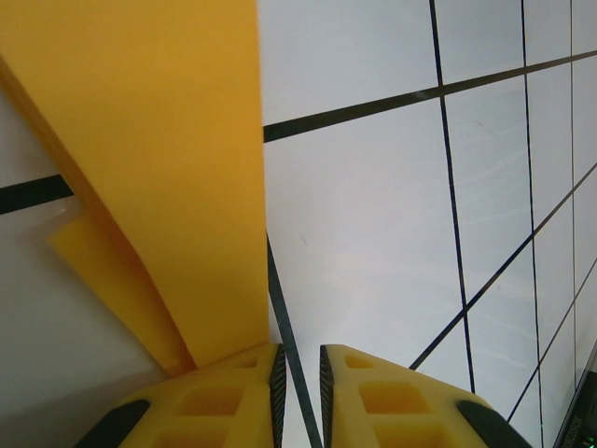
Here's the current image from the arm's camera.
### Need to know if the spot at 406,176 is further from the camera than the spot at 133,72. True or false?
True

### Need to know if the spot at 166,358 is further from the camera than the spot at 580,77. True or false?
False

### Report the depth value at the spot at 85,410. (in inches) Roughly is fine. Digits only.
3

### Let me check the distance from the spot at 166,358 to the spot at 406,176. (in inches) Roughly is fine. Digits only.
4

